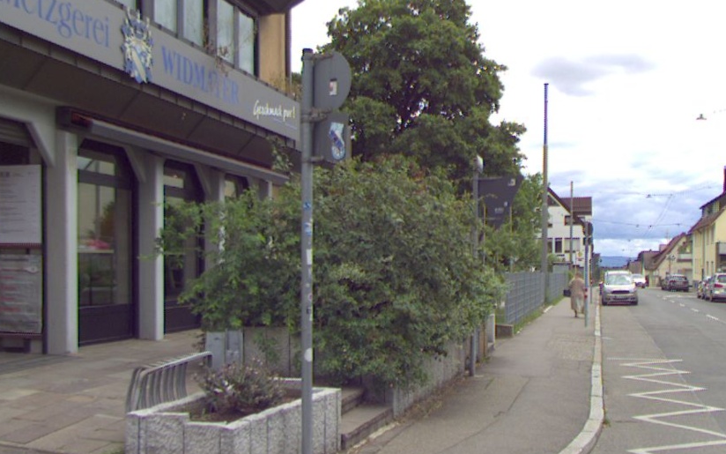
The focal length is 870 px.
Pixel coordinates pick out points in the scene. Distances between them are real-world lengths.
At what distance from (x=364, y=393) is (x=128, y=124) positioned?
4703 mm

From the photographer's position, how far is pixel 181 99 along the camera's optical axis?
1144 cm

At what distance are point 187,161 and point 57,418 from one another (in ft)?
23.3

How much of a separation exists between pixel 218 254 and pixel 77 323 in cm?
221

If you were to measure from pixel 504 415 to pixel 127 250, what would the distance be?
18.2 ft

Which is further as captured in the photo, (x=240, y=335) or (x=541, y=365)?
(x=541, y=365)

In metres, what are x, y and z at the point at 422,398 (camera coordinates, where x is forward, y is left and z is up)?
(9.91, -0.68, -1.90)

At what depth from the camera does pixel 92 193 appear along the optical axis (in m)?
16.6

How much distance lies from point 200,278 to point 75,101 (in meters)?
2.33

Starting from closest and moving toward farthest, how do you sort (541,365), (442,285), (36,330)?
(36,330) → (442,285) → (541,365)

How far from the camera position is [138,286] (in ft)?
38.1

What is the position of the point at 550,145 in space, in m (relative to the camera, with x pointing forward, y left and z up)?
(42.05, -8.91, 3.67)

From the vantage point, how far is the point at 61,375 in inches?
318

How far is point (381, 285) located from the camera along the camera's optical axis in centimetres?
907

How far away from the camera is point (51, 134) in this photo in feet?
31.7

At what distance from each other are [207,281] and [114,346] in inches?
68.2

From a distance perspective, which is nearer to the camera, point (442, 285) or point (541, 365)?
point (442, 285)

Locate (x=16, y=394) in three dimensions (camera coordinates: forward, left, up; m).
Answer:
(7.11, 2.85, -1.32)

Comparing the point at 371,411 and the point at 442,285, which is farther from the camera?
the point at 442,285

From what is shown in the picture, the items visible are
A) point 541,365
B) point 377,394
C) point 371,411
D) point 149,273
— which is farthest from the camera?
point 541,365

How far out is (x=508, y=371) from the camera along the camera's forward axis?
13.0 meters

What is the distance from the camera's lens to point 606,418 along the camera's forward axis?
925 cm

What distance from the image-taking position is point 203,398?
6327mm
